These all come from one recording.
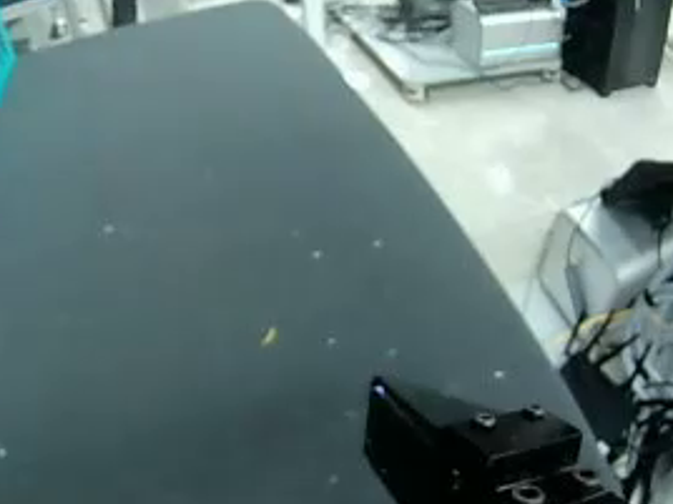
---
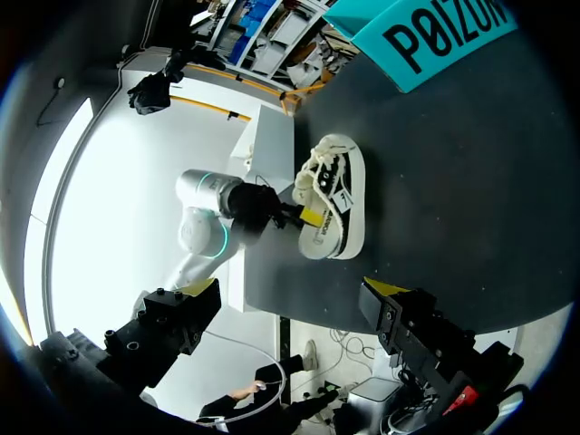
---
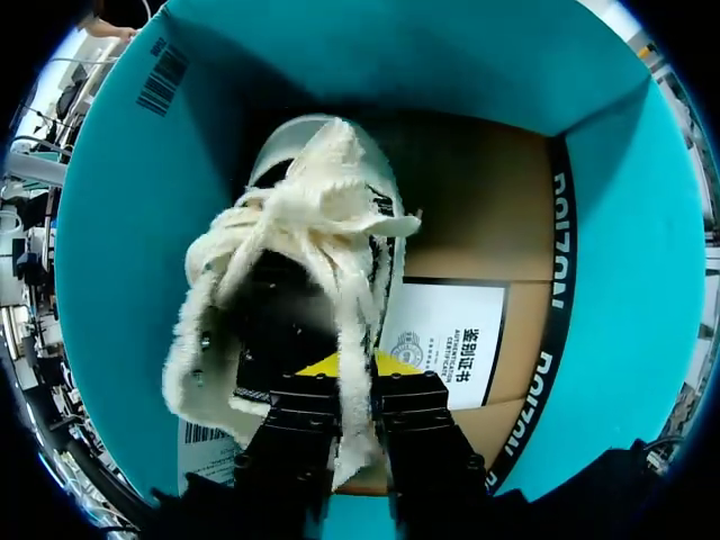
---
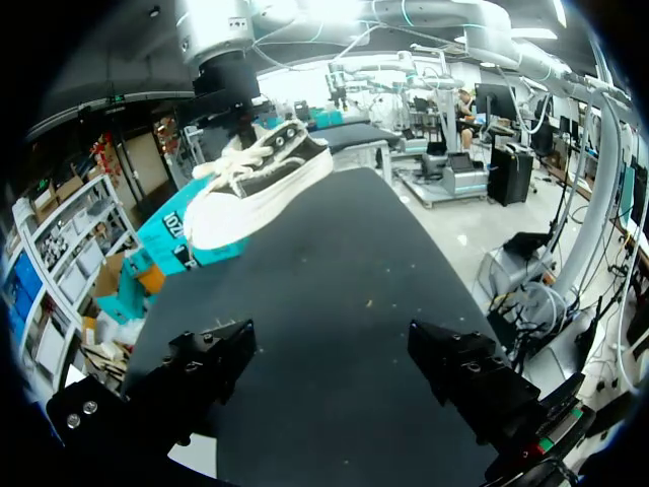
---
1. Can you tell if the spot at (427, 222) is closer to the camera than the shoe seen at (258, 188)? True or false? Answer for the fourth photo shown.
false
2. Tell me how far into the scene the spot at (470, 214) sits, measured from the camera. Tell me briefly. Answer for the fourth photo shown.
About 158.8 centimeters from the camera.
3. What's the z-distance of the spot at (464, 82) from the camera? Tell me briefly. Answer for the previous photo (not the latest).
11.4 centimeters from the camera.
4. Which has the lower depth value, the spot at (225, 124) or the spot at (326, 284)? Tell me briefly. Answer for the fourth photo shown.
That would be the spot at (225, 124).
